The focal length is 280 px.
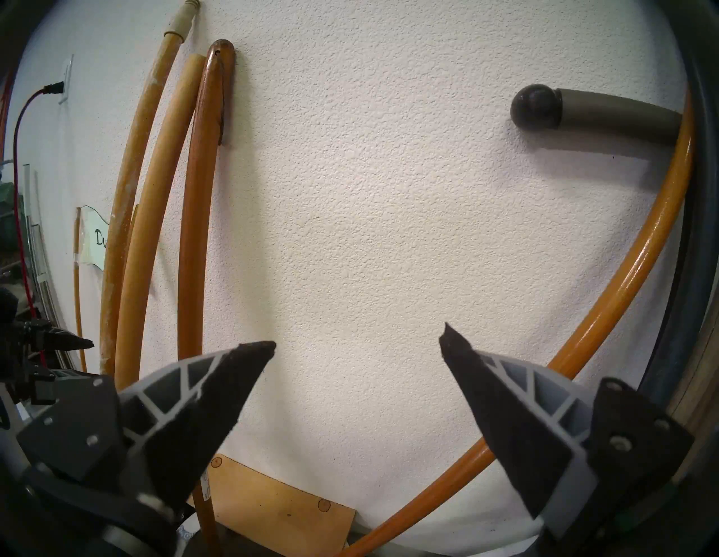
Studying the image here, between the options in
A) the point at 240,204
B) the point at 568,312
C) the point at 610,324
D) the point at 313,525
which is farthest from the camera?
the point at 313,525

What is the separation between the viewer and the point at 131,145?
0.235m

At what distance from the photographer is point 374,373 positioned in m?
0.373

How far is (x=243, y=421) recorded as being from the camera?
51.3 cm

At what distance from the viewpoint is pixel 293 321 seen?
1.272 feet

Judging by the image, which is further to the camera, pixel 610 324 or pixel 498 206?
pixel 498 206

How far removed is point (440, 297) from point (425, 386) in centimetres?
13.0

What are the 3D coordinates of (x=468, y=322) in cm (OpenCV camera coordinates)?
(13.1, 5.5, 31.0)

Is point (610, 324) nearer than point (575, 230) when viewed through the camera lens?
Yes

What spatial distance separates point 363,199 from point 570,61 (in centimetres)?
25.3

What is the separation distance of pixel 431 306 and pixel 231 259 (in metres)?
0.289

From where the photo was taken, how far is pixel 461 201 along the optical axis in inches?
10.82

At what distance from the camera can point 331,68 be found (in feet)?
0.897

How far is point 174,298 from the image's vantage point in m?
0.453

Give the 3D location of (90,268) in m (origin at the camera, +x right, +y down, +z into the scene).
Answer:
(-0.629, -0.017, 0.543)

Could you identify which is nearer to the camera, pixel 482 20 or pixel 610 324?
pixel 610 324

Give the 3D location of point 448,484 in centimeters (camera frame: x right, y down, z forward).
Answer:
(9.0, 20.3, 23.6)

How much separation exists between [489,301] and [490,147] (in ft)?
0.530

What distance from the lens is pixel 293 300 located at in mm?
377

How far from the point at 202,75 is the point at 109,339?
32.6 cm

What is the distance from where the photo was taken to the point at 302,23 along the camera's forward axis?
0.265 metres

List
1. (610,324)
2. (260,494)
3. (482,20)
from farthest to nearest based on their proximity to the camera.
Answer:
(260,494) → (482,20) → (610,324)

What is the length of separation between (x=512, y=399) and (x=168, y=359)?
2.108ft
